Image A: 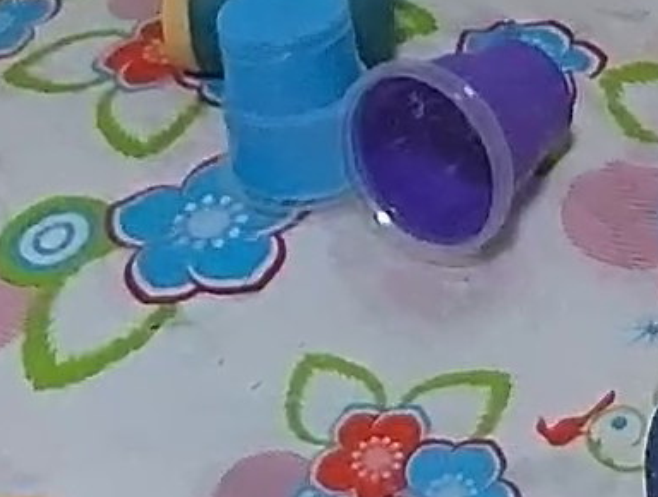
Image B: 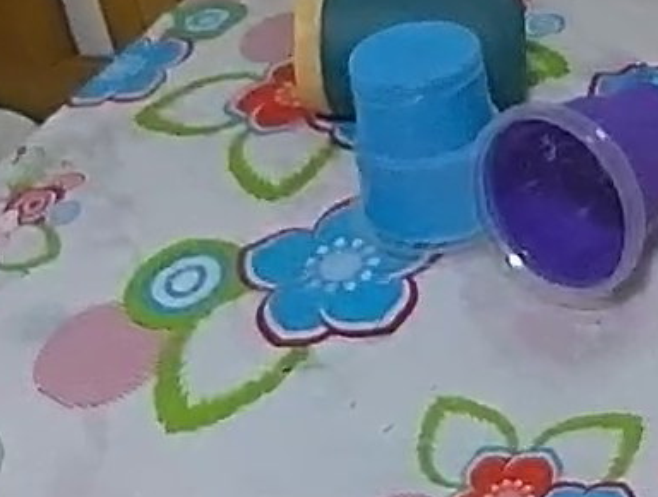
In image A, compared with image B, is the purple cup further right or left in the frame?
Left
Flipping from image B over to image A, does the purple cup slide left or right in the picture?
Left
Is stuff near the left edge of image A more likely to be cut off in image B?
No
